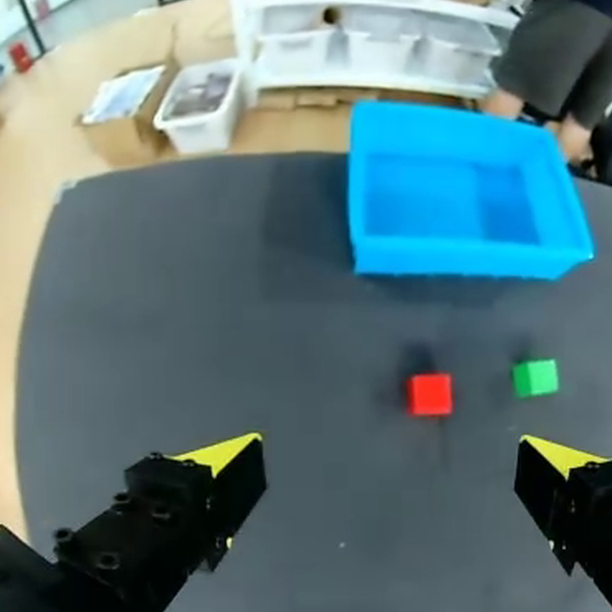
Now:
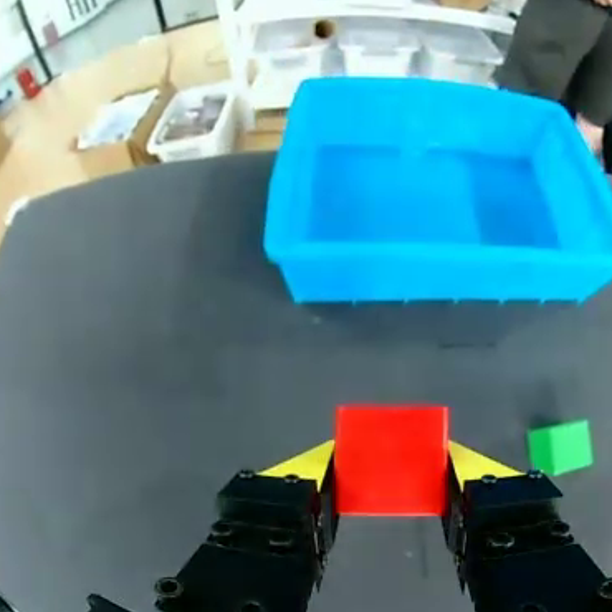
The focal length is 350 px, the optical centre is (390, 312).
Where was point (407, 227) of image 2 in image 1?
[431, 221]
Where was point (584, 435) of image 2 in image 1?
[552, 370]
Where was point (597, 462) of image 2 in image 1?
[563, 390]
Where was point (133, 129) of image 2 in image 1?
[139, 105]
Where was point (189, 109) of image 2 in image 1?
[194, 86]
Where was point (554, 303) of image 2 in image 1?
[533, 280]
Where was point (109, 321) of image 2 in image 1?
[196, 287]
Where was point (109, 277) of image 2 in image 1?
[191, 251]
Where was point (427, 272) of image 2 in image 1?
[451, 256]
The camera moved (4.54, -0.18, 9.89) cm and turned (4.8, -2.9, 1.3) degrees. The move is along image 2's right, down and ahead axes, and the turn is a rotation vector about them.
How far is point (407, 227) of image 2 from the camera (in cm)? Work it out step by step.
Match in image 1: (431, 221)
Lens distortion: small
Corrected for the turn = (431, 221) rotated by (-4.8, 2.9, -1.3) degrees = (446, 250)
Parallax in x = 446 − 407 = 39 px
Pixels from centre = 446 − 390 = 56 px
Depth = (focal length × move right − pixels from centre × move ahead) / parallax = (350 × 4.54 − 56 × 9.89) / 39 = (1589 − 553.84) / 39 = 1035.16 / 39 = 26.5 cm
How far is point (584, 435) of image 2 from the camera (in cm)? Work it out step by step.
Match in image 1: (552, 370)
Lens distortion: too large to triangulate
Estimated depth ≈ 18.3 cm
